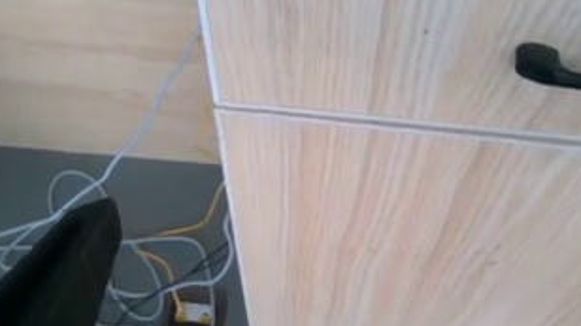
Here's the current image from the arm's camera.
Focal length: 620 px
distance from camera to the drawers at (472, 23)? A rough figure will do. About 298 millimetres.
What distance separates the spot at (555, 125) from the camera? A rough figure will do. About 353 millimetres.
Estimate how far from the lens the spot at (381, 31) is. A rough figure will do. About 308 millimetres.
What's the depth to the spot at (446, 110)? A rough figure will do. About 351 millimetres.
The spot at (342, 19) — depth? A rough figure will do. About 305 millimetres.
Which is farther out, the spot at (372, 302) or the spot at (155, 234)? The spot at (155, 234).
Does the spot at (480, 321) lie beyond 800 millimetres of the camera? No.
